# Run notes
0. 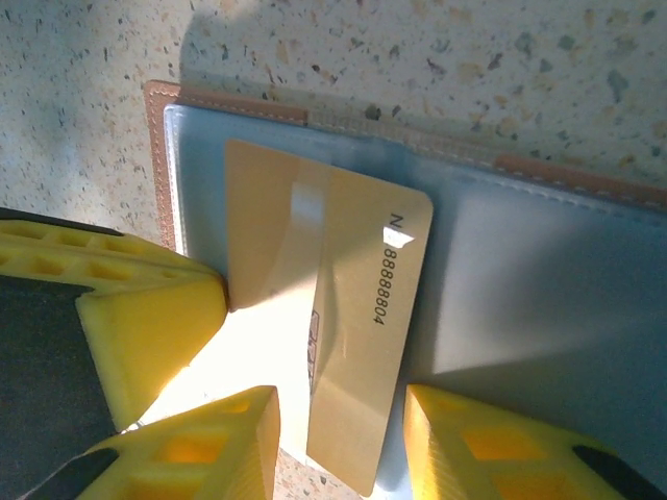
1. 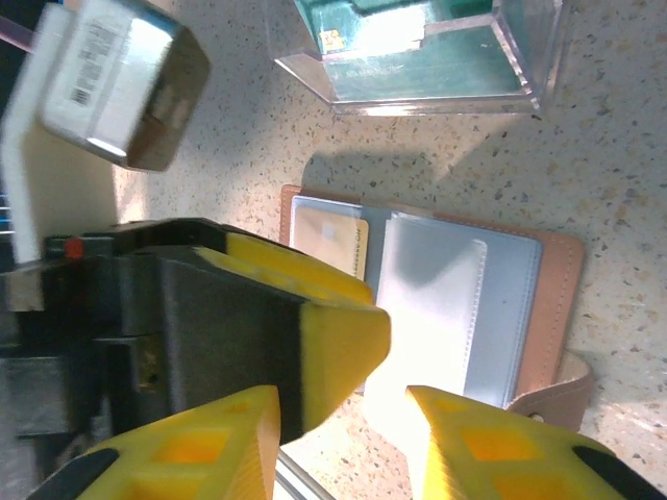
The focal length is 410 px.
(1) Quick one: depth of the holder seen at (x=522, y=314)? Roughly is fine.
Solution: Approximately 15 centimetres
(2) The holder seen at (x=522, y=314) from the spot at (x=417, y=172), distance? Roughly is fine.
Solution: Approximately 7 centimetres
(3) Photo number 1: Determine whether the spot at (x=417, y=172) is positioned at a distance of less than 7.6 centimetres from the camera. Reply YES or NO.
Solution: NO
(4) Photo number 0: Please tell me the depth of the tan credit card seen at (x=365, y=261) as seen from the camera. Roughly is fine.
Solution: Approximately 9 centimetres
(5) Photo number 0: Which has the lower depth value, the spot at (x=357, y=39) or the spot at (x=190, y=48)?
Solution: The spot at (x=357, y=39)
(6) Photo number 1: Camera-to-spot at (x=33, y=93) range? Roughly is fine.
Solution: Approximately 11 centimetres
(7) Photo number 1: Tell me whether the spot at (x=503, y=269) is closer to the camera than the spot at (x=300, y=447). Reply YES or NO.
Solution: YES
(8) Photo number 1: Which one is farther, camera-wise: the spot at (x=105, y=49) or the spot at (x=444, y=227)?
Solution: The spot at (x=444, y=227)
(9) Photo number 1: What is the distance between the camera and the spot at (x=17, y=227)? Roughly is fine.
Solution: Approximately 11 centimetres
